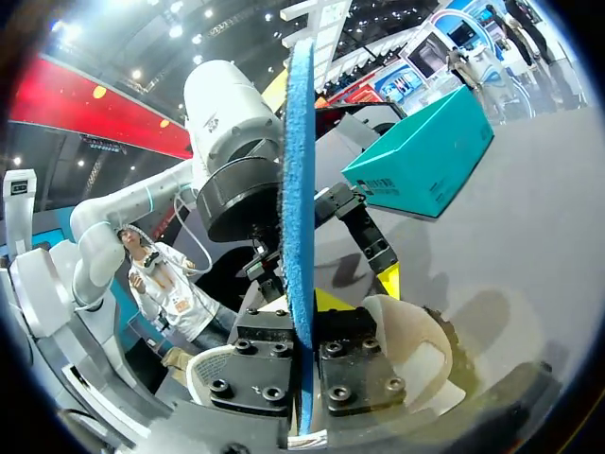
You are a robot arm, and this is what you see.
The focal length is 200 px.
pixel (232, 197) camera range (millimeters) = 108
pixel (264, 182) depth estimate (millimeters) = 116
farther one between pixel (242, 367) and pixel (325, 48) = pixel (325, 48)
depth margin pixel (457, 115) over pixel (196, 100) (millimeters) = 84
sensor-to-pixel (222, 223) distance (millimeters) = 116
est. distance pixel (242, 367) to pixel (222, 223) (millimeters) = 85
